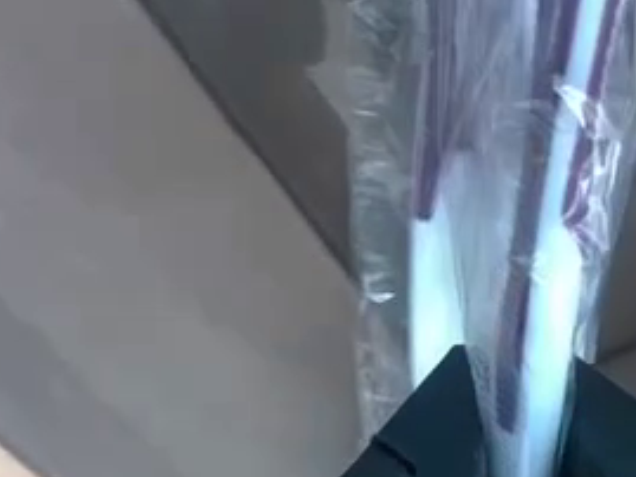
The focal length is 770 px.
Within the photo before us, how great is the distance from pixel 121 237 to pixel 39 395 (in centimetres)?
5.3

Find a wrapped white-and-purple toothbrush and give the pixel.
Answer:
(511,116)

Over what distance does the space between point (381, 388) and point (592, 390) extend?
10.0 cm

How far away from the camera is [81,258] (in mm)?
179

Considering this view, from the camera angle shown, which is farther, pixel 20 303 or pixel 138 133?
pixel 20 303

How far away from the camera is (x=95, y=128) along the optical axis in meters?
0.163

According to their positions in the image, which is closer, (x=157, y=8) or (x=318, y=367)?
(x=157, y=8)

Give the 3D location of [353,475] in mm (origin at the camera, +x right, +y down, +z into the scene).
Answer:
(3, 21, 68)

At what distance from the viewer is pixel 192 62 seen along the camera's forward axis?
153 mm

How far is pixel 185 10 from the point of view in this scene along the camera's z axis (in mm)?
149

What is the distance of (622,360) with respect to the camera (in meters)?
0.168

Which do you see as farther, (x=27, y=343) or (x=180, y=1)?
(x=27, y=343)

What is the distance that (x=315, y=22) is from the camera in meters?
0.145

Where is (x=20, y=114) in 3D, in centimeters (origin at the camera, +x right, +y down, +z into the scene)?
(-5.8, -2.4, 16.5)

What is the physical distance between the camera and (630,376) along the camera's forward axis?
0.166 metres

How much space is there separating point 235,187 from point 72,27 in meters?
0.042

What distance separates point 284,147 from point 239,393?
6.6 cm

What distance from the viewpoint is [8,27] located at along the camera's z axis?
15.6 cm
